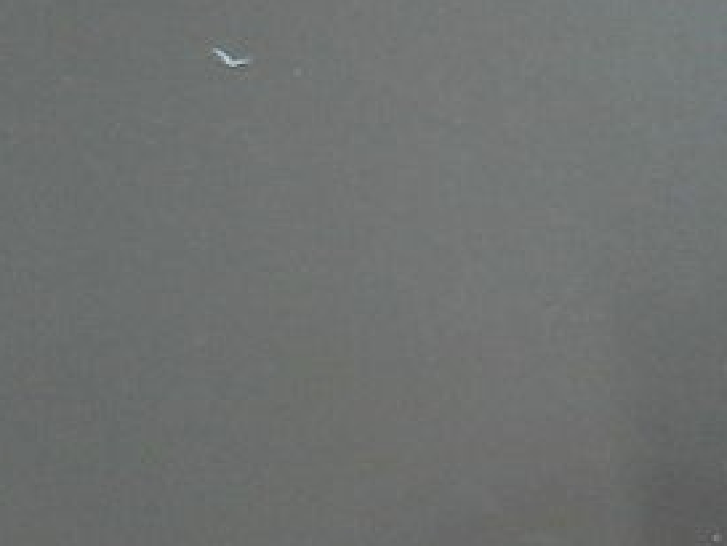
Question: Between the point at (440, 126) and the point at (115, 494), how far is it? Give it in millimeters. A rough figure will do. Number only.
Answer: 95

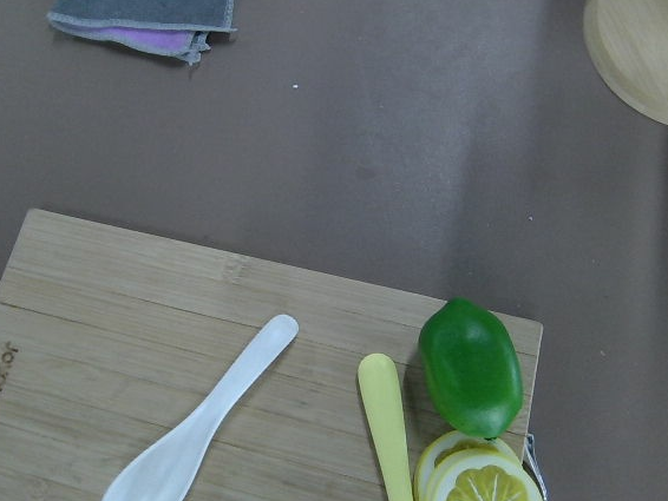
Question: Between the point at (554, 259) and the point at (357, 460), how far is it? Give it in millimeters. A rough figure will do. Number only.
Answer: 173

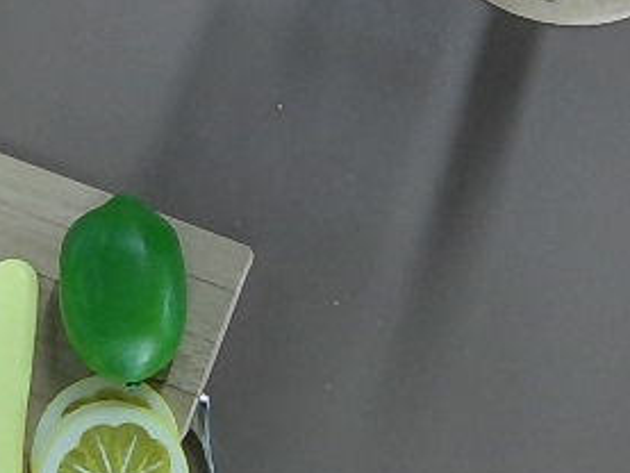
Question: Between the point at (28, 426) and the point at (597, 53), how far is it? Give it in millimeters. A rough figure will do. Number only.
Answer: 304

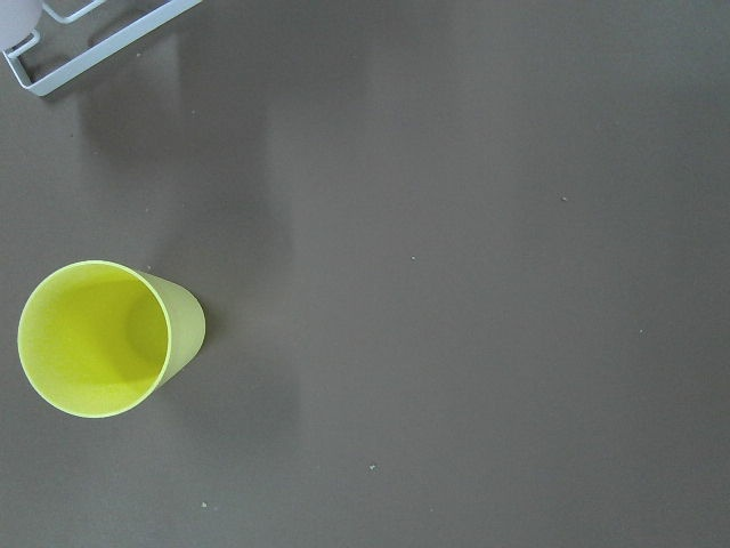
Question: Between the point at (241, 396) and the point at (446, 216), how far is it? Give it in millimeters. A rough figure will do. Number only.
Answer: 173

